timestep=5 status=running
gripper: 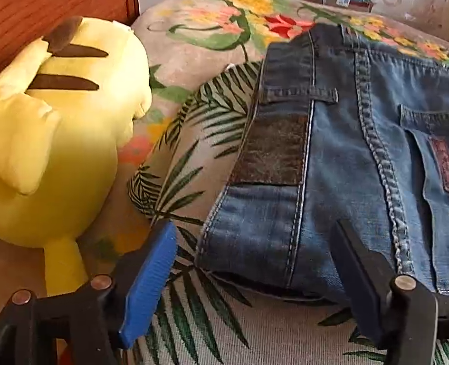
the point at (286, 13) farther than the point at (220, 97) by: 0.707 m
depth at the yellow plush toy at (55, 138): 0.279 m
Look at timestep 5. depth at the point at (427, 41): 0.923 m
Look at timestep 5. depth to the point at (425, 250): 0.122 m
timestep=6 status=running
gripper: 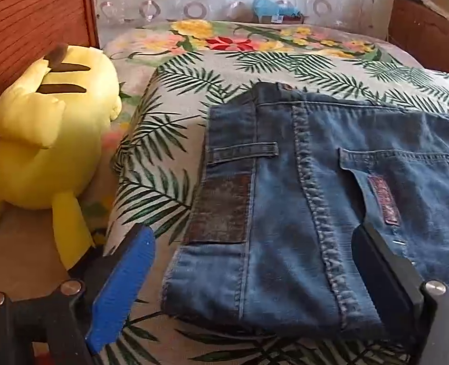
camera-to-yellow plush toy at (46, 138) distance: 0.362 m
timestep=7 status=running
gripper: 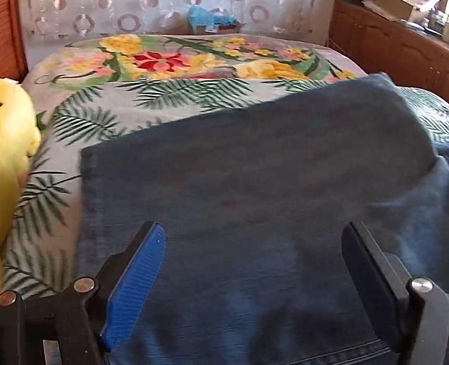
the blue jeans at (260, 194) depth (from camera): 0.195 m
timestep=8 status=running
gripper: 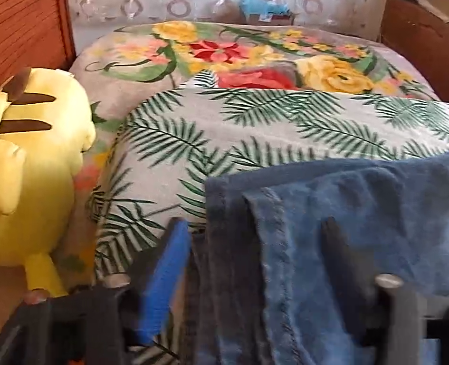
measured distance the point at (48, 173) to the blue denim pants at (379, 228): 0.428 m
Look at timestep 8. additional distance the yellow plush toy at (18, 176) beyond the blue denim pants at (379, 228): 0.147 m
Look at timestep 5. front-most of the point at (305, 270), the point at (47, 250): the point at (305, 270)
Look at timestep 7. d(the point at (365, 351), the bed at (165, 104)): 0.310 m
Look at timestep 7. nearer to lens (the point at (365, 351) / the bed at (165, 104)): the point at (365, 351)
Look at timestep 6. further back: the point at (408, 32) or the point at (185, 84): the point at (408, 32)
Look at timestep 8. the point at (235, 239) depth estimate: 0.169 m
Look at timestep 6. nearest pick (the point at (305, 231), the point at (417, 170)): the point at (305, 231)
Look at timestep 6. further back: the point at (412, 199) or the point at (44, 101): the point at (44, 101)
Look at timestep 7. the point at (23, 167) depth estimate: 0.480 m
